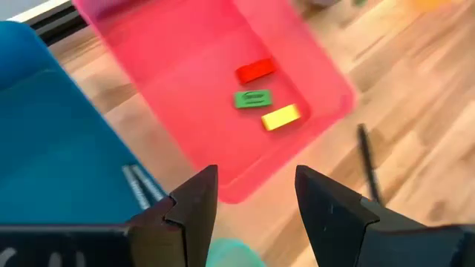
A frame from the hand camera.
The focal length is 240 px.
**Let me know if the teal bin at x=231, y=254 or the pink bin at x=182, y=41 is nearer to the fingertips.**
Closest is the teal bin.

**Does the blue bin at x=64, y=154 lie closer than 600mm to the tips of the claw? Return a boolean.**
True

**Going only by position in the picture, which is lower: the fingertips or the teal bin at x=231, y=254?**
The teal bin at x=231, y=254 is lower in the picture.

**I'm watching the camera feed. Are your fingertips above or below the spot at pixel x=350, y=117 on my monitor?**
The fingertips appear below the spot at pixel x=350, y=117 in the shot.

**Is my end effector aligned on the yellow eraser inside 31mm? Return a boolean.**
False

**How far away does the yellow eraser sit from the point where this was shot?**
302mm.

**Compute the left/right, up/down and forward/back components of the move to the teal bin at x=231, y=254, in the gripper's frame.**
Measured from the fingertips in gripper coordinates, the teal bin at x=231, y=254 lies 18mm left, 160mm down and 109mm forward.

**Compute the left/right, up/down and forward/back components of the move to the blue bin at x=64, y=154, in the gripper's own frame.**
The gripper should go 190mm left, 47mm down and 127mm forward.

